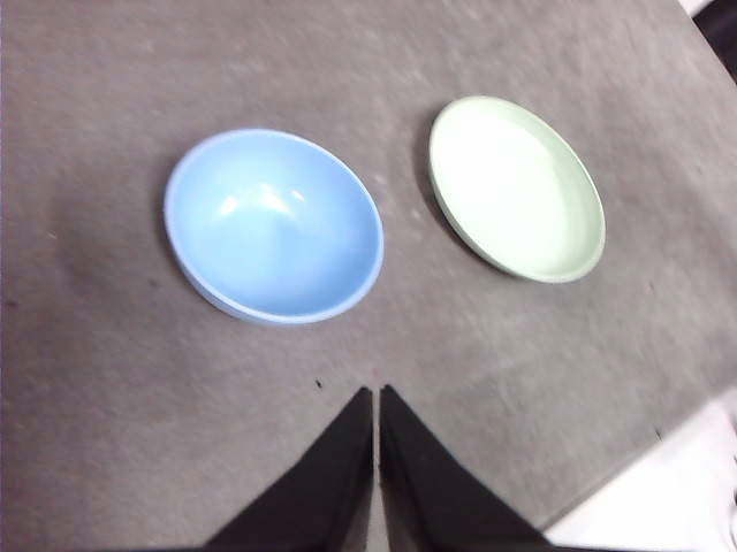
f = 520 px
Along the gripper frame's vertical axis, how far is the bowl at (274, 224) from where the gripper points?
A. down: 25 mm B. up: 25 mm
A

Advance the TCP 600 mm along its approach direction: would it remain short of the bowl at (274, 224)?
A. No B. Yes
A

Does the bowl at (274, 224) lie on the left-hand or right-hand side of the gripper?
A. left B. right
A

